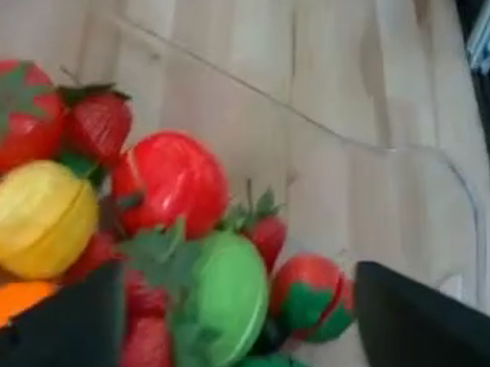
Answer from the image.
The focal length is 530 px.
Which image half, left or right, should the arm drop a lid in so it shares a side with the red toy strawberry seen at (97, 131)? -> Left
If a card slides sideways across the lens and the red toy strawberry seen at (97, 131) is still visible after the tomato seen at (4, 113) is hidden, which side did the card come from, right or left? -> Left
